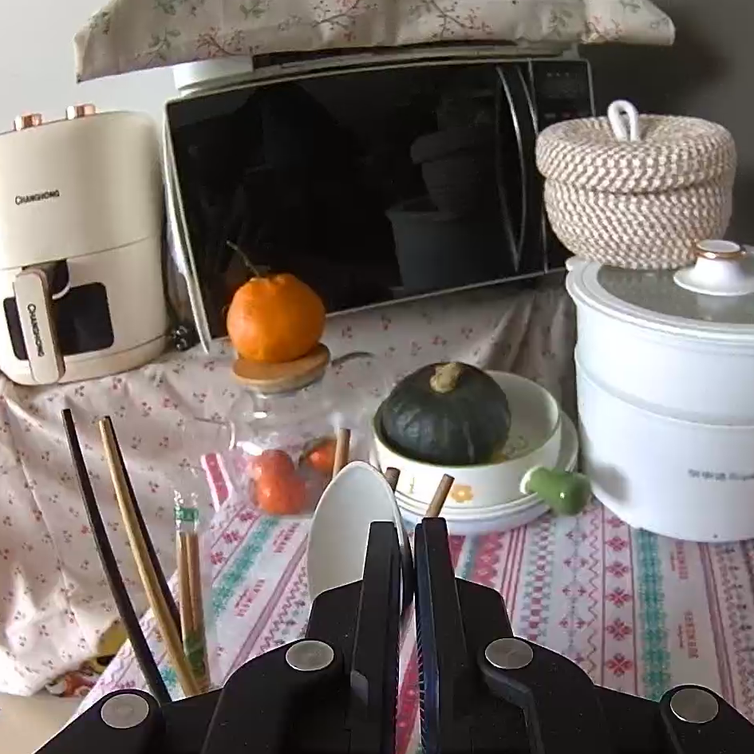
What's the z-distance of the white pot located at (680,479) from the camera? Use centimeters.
~36.9 cm
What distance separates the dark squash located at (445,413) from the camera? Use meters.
~0.437 m
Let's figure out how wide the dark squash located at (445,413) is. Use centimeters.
~10.6 cm
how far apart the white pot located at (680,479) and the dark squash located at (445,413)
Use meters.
~0.180 m
